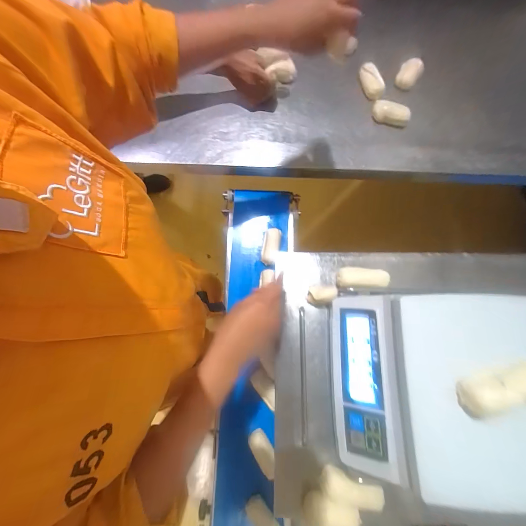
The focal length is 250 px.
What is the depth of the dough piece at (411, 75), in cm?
65.2
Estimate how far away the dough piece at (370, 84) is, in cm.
62.2
